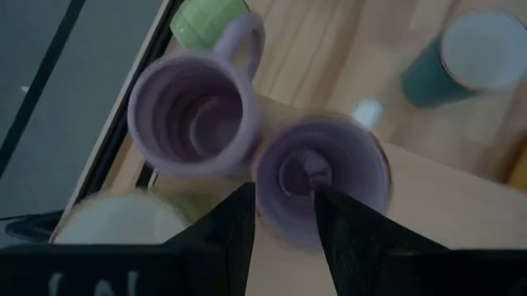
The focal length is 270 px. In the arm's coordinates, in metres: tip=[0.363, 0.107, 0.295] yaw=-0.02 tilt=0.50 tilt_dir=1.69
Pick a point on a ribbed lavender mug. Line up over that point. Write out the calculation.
Ribbed lavender mug: pixel (194, 117)
Going straight down, the gripper lands at: (289, 193)
Gap right in the image: about -0.081 m
Gap up in the image: about 0.066 m
Image right, in the arm's axes = (cos(yaw), sin(yaw)) = (cos(-0.02), sin(-0.02)) = (1.000, -0.020)
Image up, in the arm's axes = (-sin(yaw), cos(yaw)) = (0.020, 1.000)
Move = gap right * image right + gap up * image up = -0.081 * (1.000, -0.020) + 0.066 * (0.020, 1.000) = (-0.080, 0.068) m
New position = tip + move = (0.363, 0.107) + (-0.080, 0.068) = (0.283, 0.175) m
Length of the move = sqrt((-0.080)^2 + 0.068^2) = 0.105 m
Lined up already (within 0.02 m)? 0.105 >= 0.02, so no
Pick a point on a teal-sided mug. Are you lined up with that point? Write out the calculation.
Teal-sided mug: pixel (471, 62)
Going straight down, the gripper lands at: (289, 193)
Gap right in the image: about 0.203 m
Gap up in the image: about 0.141 m
Image right, in the arm's axes = (cos(yaw), sin(yaw)) = (cos(-0.02), sin(-0.02)) = (1.000, -0.020)
Image up, in the arm's axes = (-sin(yaw), cos(yaw)) = (0.020, 1.000)
Move = gap right * image right + gap up * image up = 0.203 * (1.000, -0.020) + 0.141 * (0.020, 1.000) = (0.206, 0.137) m
New position = tip + move = (0.363, 0.107) + (0.206, 0.137) = (0.569, 0.244) m
Length of the move = sqrt(0.206^2 + 0.137^2) = 0.247 m
Lined up (within 0.02 m)? 0.247 >= 0.02, so no
